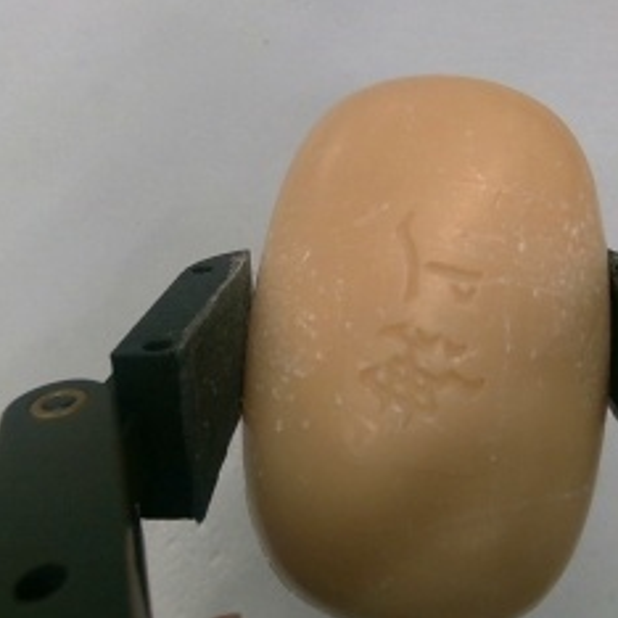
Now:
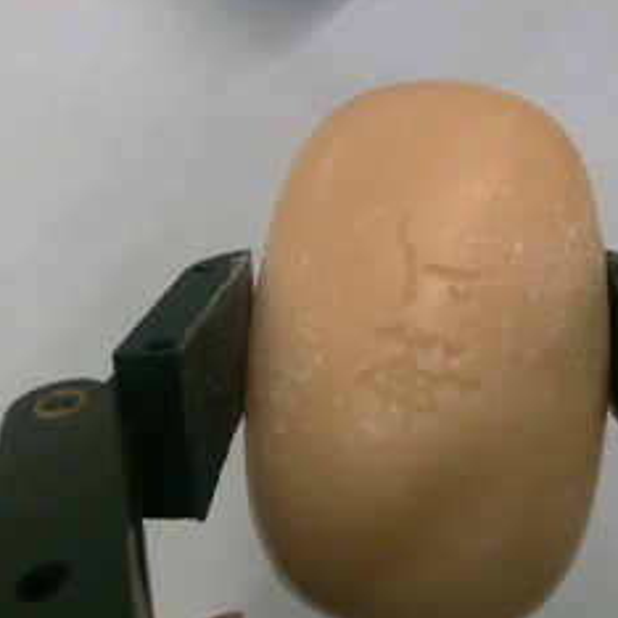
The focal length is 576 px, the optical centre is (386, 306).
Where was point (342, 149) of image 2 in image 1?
moved
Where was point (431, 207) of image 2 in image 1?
moved
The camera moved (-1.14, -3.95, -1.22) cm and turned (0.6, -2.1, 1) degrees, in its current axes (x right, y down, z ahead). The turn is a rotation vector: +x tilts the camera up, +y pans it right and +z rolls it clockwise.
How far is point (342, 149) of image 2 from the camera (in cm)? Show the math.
In image 1: it moved, so can't triangulate
Depth ~ 9.6 cm
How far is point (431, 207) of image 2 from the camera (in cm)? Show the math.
In image 1: it moved, so can't triangulate
Depth ~ 8.6 cm
